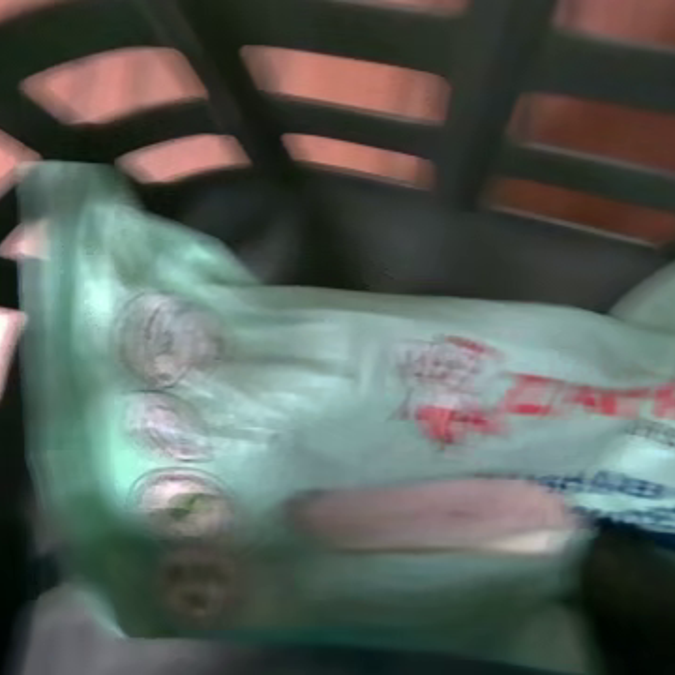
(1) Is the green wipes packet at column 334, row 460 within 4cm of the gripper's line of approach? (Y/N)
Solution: Y
